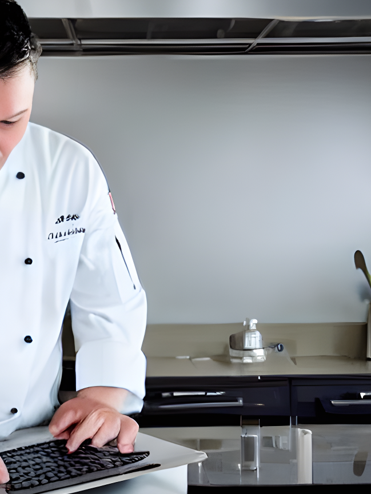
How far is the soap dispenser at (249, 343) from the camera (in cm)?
286.9
